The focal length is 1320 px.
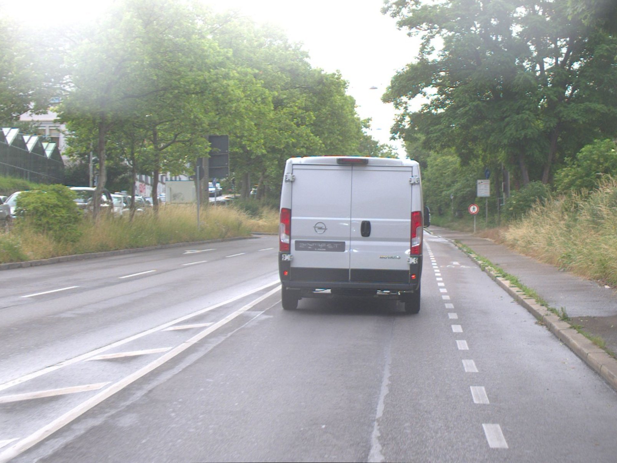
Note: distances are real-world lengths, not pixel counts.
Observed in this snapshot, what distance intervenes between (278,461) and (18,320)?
9640mm

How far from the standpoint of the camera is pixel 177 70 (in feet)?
136

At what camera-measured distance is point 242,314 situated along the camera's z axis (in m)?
17.6

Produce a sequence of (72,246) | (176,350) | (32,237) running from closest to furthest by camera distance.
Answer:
1. (176,350)
2. (32,237)
3. (72,246)

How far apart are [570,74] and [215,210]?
16755 millimetres

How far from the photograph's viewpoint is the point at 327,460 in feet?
25.7

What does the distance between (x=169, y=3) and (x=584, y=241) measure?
16.8 metres

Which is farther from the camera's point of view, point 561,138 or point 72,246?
point 561,138

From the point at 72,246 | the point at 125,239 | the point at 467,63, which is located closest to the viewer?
the point at 72,246

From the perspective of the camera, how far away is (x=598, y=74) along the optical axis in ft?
188

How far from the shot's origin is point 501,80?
188 ft

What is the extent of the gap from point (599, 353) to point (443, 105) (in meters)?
49.0

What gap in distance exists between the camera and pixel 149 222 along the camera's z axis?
46.0 metres

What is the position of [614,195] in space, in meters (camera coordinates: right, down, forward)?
(8.10, -0.96, 35.12)

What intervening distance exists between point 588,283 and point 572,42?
4305 cm

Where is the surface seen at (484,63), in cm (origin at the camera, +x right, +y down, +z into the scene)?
(799, -757, 6008)

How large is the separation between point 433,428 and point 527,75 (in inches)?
1968

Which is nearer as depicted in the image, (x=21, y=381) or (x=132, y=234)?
(x=21, y=381)

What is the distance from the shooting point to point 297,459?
783 cm

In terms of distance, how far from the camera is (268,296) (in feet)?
69.6

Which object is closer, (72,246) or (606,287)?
(606,287)

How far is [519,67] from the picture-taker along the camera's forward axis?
58.2 metres

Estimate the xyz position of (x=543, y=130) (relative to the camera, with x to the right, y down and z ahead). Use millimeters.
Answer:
(10011, -4283, 56372)
